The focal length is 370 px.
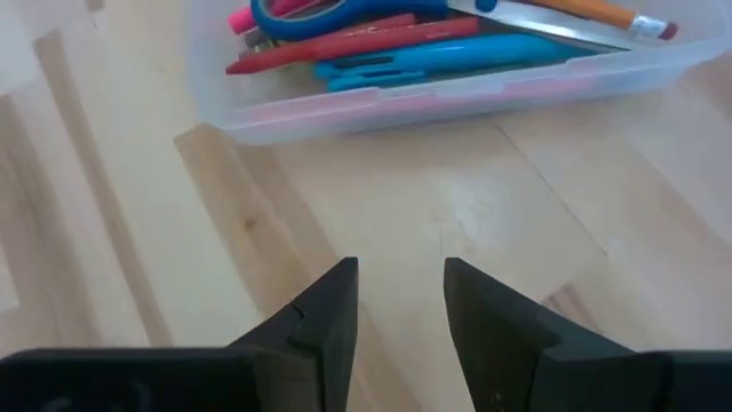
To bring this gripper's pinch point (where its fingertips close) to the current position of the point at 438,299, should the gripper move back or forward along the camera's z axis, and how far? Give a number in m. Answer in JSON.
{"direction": "forward", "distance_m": 0.042}

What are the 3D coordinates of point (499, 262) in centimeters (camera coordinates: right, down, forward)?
(5.5, 2.2, 15.4)

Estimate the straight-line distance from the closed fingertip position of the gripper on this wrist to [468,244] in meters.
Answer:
0.058

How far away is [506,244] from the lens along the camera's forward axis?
6.16 inches

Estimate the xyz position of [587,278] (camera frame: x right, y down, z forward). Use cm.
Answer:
(9.0, 2.8, 15.0)

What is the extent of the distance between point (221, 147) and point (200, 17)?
0.267 ft

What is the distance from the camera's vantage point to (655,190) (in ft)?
0.524

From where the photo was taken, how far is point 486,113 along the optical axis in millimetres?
175

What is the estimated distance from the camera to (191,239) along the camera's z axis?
165mm

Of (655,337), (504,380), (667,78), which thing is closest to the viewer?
(504,380)

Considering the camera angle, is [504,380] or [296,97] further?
[296,97]

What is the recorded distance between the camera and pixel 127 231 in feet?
0.549

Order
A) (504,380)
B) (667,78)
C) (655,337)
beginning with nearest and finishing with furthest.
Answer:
(504,380), (655,337), (667,78)

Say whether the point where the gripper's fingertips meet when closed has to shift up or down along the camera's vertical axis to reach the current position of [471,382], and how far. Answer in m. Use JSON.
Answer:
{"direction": "down", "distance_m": 0.022}

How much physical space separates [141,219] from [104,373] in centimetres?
15.4

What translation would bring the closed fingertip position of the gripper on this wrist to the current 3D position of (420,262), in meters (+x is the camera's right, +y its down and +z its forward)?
(0.012, 0.004, 0.047)

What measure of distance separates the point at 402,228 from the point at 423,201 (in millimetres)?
15

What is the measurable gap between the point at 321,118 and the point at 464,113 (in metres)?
0.067

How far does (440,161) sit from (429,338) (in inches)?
3.00

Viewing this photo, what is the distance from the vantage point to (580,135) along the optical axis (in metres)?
0.169

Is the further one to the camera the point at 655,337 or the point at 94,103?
the point at 94,103

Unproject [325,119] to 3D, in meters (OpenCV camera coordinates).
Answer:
(-0.019, -0.041, 0.169)

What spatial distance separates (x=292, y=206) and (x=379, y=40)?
0.082m

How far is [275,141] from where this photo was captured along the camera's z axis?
0.177m

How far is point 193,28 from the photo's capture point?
19.9 cm

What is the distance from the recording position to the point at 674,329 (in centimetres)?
14.3

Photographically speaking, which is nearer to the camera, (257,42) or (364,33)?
(364,33)
